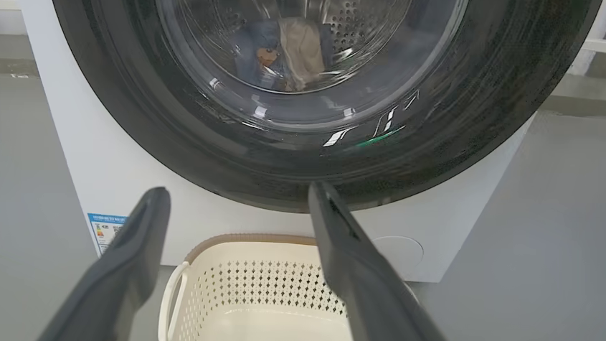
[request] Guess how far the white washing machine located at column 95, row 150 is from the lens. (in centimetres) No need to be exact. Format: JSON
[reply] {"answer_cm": 40}
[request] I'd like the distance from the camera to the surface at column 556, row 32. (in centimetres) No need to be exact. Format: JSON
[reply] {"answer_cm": 32}
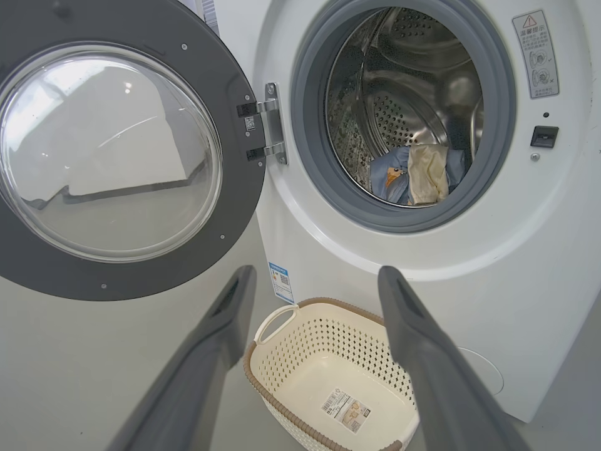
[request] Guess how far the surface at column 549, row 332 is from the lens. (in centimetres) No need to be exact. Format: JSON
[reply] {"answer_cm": 35}
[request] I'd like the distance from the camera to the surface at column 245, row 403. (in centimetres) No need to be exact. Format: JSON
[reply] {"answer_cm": 55}
